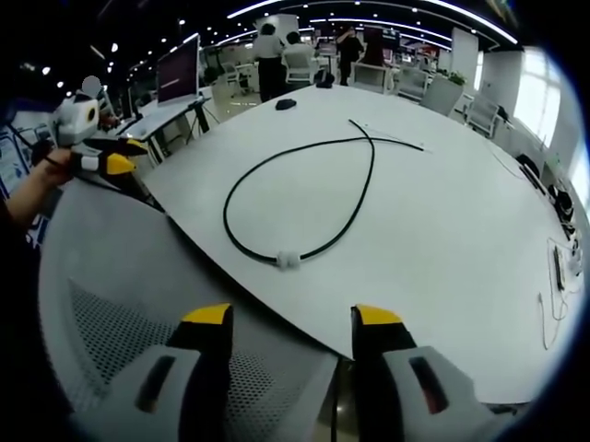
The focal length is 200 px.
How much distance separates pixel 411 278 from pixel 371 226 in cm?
11.2

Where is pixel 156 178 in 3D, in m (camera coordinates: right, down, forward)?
(-0.426, -0.139, 0.480)

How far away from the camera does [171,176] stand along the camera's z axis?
47.1cm

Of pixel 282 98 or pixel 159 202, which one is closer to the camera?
pixel 159 202

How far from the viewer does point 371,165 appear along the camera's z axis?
40.9cm

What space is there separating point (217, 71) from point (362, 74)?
4529mm

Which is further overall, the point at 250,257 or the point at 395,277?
the point at 250,257

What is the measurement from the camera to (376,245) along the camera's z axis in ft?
0.938

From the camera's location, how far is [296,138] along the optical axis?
20.30 inches

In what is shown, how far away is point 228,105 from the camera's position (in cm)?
321.4

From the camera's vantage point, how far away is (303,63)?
2048mm

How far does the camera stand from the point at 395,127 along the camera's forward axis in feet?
1.804

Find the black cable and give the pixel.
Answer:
(370, 179)

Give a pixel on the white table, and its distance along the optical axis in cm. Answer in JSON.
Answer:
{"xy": [442, 240], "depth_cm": 27.4}

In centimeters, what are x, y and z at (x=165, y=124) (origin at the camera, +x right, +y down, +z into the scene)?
(-38.5, -29.4, 43.4)

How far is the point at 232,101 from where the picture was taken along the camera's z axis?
10.988 feet

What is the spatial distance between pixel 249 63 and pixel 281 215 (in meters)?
4.431

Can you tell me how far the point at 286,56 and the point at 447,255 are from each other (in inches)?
120.88

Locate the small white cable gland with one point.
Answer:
[288, 261]

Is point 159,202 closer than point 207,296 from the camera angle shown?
No
